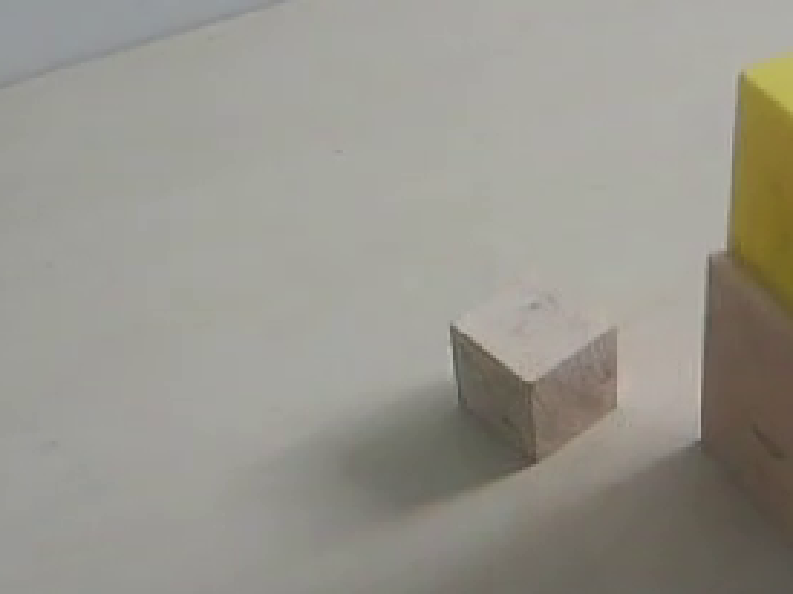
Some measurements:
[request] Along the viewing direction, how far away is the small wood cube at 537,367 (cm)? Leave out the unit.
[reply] 44.5
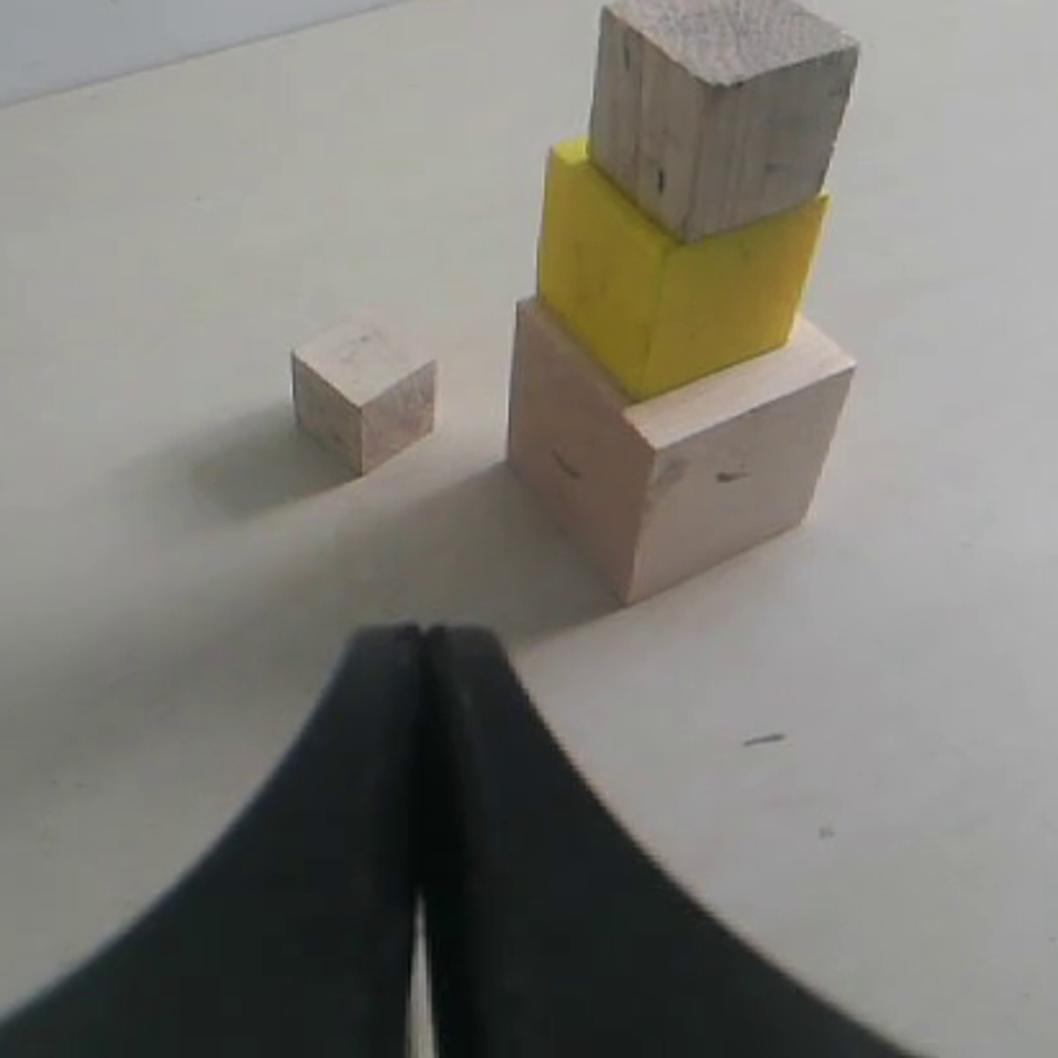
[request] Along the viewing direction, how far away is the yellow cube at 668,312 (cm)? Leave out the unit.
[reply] 36.7
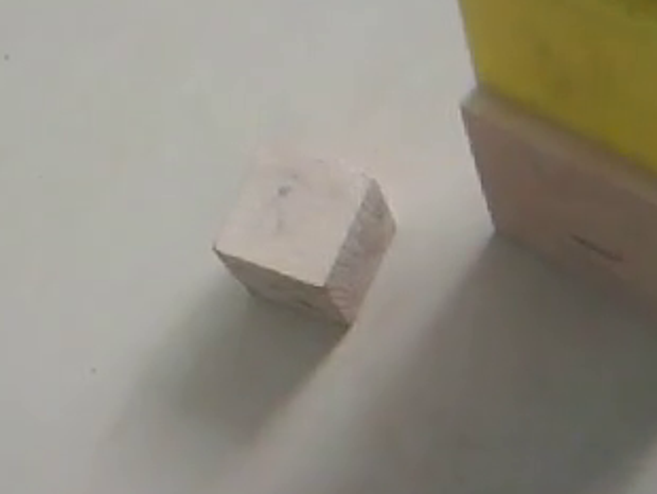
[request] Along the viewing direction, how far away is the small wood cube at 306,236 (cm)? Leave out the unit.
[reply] 31.5
